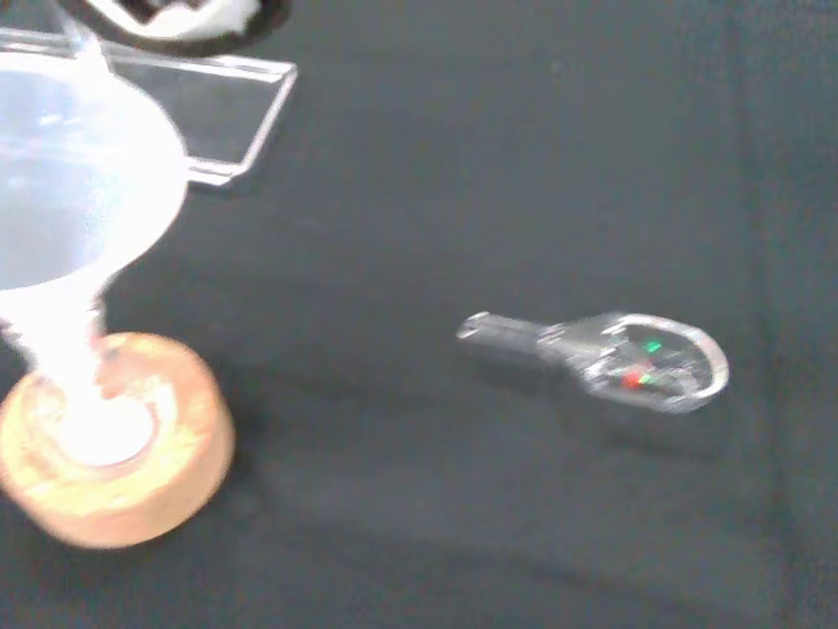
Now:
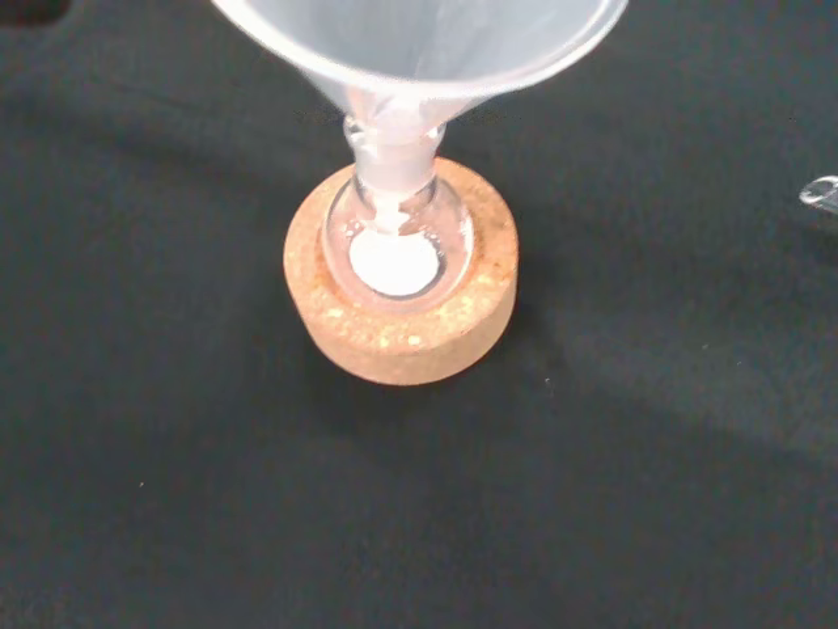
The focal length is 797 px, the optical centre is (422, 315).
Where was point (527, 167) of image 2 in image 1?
[242, 334]
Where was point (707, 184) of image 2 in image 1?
[393, 331]
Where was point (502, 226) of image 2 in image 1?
[199, 387]
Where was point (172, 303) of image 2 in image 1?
out of view
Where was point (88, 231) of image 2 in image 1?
out of view
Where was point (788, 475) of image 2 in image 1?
[463, 568]
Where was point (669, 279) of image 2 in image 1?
[363, 415]
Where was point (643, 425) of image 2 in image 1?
[341, 545]
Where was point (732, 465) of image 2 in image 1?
[416, 568]
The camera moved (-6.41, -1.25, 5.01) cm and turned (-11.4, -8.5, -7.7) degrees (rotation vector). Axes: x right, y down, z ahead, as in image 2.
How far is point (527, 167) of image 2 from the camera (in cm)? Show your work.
Match in image 1: (242, 334)
Lens distortion: small
Corrected for the turn = (242, 334) rotated by (11.4, 8.5, 7.7) degrees = (371, 159)
Parallax in x = 371 - 527 = -156 px
Pixels from centre = 371 - 422 = -51 px
Depth = (focal length * move right - pixels from centre * move ahead) / parallax = (797 * (-6.41) - (-51) * 5.01) / (-156) = (-5108.77 - (-255.51)) / (-156) = -4853.26 / (-156) = 31.1 cm
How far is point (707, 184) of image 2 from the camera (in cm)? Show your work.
Match in image 1: (393, 331)
Lens distortion: small
Corrected for the turn = (393, 331) rotated by (11.4, 8.5, 7.7) degrees = (521, 175)
Parallax in x = 521 - 707 = -186 px
Pixels from centre = 521 - 422 = 99 px
Depth = (focal length * move right - pixels from centre * move ahead) / parallax = (797 * (-6.41) - 99 * 5.01) / (-186) = (-5108.77 - 495.99) / (-186) = -5604.76 / (-186) = 30.1 cm
